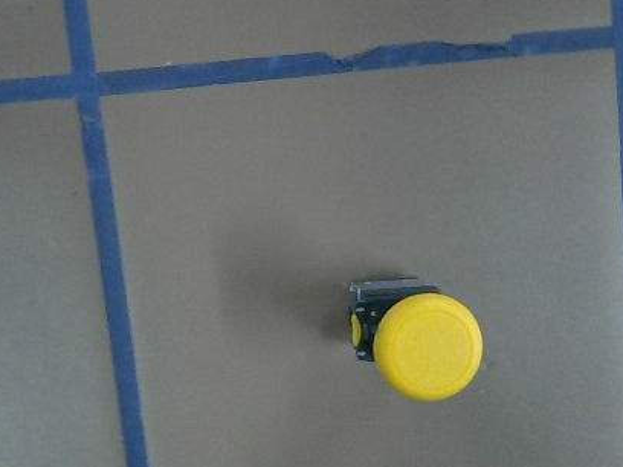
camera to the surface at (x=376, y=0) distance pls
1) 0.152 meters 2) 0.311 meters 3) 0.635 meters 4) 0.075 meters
2)

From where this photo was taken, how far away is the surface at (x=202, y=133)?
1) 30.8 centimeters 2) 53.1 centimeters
1)

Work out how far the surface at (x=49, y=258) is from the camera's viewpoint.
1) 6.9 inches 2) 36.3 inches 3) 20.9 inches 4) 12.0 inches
4)

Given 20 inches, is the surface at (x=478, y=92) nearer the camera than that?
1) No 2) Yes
2)

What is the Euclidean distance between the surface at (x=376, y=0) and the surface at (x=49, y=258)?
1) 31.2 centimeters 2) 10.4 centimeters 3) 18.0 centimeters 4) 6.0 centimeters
3)

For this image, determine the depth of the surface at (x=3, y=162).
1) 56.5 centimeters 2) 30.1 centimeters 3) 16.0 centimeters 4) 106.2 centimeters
2)

